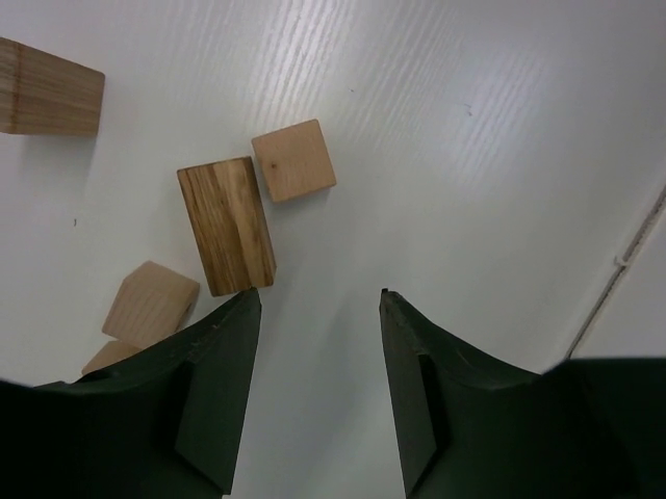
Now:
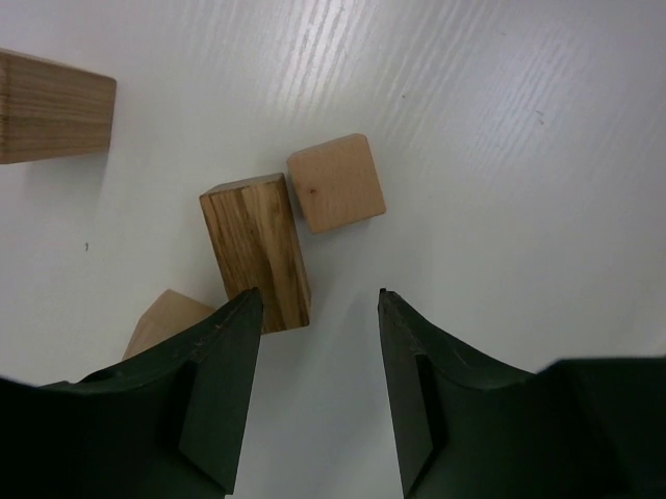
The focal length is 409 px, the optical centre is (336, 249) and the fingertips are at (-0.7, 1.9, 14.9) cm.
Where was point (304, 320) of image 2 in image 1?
[268, 280]
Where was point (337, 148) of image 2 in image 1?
[294, 130]
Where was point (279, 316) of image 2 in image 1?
[246, 277]
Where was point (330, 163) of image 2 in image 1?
[287, 142]
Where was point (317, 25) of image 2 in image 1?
[278, 30]
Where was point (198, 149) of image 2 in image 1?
[176, 134]
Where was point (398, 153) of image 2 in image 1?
[348, 139]
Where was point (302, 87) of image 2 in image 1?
[266, 83]
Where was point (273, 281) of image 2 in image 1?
[241, 245]
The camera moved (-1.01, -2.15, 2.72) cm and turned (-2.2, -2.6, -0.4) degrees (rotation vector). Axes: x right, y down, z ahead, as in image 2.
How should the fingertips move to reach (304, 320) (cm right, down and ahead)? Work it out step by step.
Same point in image 1: (268, 280)
Lens distortion: small
Corrected for the turn = (268, 280) rotated by (2.2, 2.6, 0.4) degrees = (287, 264)
Disparity in y = 264 - 320 = -56 px
Pixels from centre = 264 - 249 = 15 px
Depth = (focal length * move down - pixels from centre * move ahead) / disparity = (409 * (-2.15) - 15 * 2.72) / (-56) = (-879.35 - 40.8) / (-56) = -920.15 / (-56) = 16.4 cm
Right of the camera = (x - centre x) * depth / focal length = (304 - 336) * 16.4 / 409 = -1.3 cm
Down from the camera = (y - centre y) * depth / focal length = (320 - 249) * 16.4 / 409 = 2.8 cm
From the fingertips = (right, down, depth) - fingertips = (-1.3, 2.8, 16.4) - (-0.7, 1.9, 14.9) = (-0.6, 0.9, 1.5) cm
Between the fingers? maybe
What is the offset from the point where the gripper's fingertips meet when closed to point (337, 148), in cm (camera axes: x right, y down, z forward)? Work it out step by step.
Same point in image 1: (294, 130)
Lens distortion: small
Corrected for the turn = (294, 130) rotated by (2.2, 2.6, 0.4) degrees = (313, 113)
Disparity in y = 113 - 148 = -35 px
Pixels from centre = 113 - 249 = -136 px
Depth = (focal length * move down - pixels from centre * move ahead) / disparity = (409 * (-2.15) - (-136) * 2.72) / (-35) = (-879.35 - (-369.92)) / (-35) = -509.43 / (-35) = 14.6 cm
Right of the camera = (x - centre x) * depth / focal length = (337 - 336) * 14.6 / 409 = 0.0 cm
Down from the camera = (y - centre y) * depth / focal length = (148 - 249) * 14.6 / 409 = -3.6 cm
From the fingertips = (right, down, depth) - fingertips = (0.0, -3.6, 14.6) - (-0.7, 1.9, 14.9) = (0.7, -5.5, -0.3) cm
Between the fingers? no
